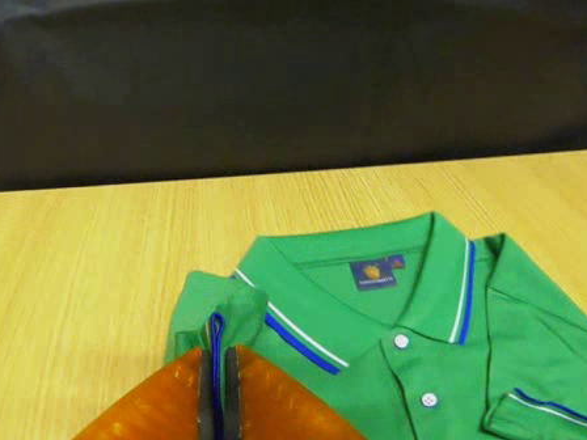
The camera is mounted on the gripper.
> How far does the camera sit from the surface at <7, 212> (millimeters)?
307 mm
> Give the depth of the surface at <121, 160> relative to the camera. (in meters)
0.345 m
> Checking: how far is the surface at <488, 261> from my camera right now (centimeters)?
26.9 cm
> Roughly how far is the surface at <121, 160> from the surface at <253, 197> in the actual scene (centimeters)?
12.5 cm
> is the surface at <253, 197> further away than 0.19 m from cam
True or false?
true
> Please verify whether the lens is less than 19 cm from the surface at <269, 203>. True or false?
false
